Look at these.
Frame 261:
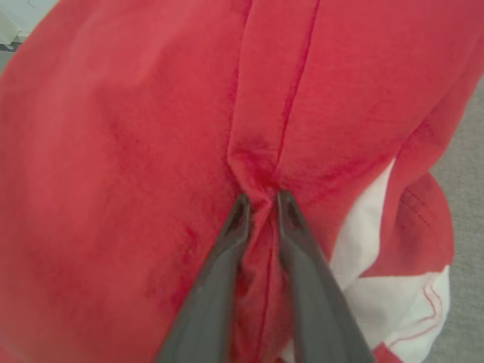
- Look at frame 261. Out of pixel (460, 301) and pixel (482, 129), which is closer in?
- The nearer one is pixel (460, 301).
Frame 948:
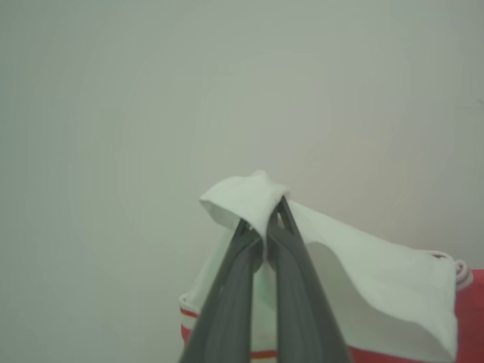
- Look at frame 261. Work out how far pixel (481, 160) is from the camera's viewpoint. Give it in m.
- Depth: 0.118 m.
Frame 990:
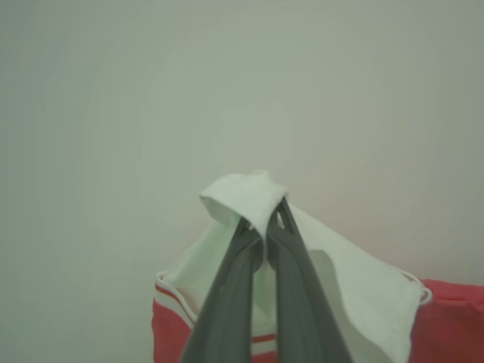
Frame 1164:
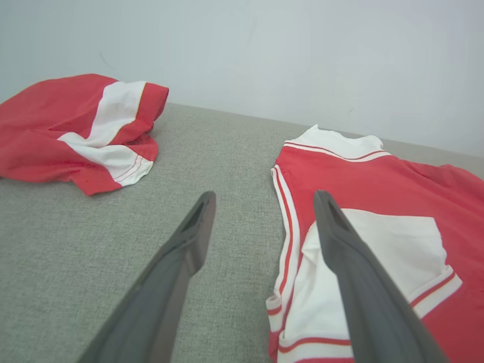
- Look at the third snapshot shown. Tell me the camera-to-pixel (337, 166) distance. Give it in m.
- I'd estimate 0.266 m.
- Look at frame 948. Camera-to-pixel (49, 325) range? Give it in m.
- 0.253 m, roughly.
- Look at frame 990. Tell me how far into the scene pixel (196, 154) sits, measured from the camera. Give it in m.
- Pixel (196, 154) sits about 0.227 m away.
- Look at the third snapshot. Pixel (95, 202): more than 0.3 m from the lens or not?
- No.
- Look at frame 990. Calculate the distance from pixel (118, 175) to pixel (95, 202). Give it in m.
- I'd say 0.029 m.
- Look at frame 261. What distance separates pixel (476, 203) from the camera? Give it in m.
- 0.111 m.
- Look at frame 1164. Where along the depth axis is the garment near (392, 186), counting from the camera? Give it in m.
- About 0.272 m from the camera.
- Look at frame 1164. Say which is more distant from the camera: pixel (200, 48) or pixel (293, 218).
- Pixel (200, 48) sits farther back.
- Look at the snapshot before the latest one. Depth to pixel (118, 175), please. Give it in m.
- It's about 0.214 m away.
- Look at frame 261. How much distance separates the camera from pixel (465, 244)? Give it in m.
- Maybe 0.105 m.
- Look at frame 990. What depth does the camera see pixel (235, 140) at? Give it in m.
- Around 0.233 m.
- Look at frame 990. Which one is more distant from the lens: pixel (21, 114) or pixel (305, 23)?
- Probably pixel (305, 23).
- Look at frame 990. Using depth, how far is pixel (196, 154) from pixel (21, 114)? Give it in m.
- They're about 0.136 m apart.
